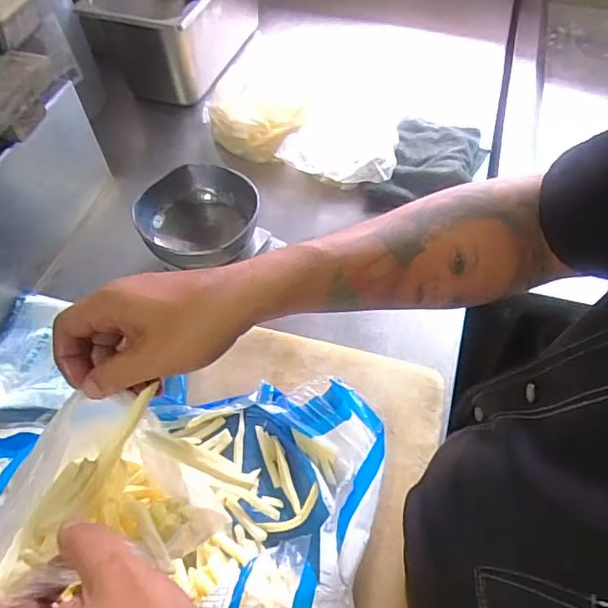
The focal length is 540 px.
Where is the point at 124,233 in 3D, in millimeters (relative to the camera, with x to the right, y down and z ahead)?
(-251, -99, 758)

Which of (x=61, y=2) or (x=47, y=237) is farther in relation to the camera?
(x=61, y=2)

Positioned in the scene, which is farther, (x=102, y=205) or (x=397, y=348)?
(x=102, y=205)

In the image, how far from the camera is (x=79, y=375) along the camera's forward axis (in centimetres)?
34.6

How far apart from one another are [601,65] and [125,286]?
95.9 centimetres

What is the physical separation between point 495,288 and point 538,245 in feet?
0.132

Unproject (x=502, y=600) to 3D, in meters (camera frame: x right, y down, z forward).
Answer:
(0.102, 0.152, 0.277)

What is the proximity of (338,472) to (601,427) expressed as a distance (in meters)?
0.288

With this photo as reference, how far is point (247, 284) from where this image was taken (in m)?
0.329

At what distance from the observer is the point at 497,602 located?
28.2 cm

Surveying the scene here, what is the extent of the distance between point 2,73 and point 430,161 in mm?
525

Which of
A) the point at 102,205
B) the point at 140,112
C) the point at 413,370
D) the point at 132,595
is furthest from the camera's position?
the point at 140,112

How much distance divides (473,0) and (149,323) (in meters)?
1.101

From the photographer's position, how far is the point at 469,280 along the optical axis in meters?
0.374

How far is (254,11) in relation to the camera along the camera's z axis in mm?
919

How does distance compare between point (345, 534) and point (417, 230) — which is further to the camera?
point (345, 534)

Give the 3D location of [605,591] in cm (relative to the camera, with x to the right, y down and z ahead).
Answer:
(11.8, 11.3, 21.3)

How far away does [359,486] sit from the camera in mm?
444

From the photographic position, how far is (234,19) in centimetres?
86.4

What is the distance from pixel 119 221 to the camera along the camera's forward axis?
0.751 metres

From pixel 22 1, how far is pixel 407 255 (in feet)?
1.778

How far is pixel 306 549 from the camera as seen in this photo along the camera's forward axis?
43.1cm

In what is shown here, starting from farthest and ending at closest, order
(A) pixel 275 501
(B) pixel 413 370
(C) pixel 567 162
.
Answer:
1. (B) pixel 413 370
2. (A) pixel 275 501
3. (C) pixel 567 162
